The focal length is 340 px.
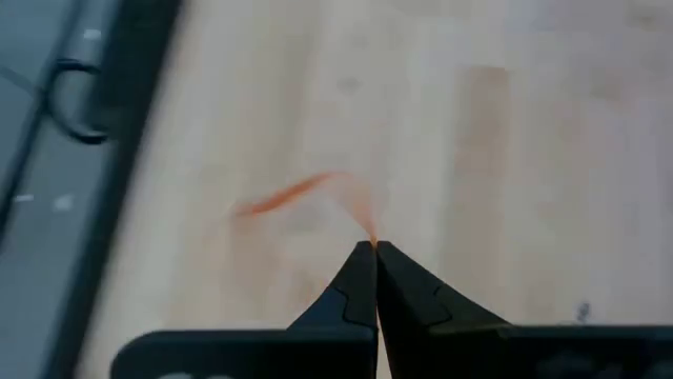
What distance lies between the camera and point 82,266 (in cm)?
33.3

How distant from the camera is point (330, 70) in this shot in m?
0.344

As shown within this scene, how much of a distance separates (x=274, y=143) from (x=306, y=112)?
0.044 m

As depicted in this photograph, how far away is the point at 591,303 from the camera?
0.888 ft

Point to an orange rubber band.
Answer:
[287,196]

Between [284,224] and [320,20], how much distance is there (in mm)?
218

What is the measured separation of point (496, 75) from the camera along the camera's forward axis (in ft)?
1.059

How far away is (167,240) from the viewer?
0.323m

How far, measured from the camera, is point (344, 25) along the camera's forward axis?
0.353 metres

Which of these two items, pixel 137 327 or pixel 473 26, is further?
pixel 473 26

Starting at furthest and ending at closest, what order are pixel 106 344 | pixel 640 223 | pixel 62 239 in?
pixel 62 239
pixel 106 344
pixel 640 223

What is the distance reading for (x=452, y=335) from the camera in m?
0.051

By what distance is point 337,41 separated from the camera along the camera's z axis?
350 mm

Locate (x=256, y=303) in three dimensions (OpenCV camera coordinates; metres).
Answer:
(-0.074, 0.098, 0.301)

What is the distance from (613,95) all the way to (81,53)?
559 mm

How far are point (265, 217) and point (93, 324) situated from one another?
0.187 metres

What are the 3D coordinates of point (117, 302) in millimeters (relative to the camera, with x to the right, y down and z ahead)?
(-207, 102, 315)
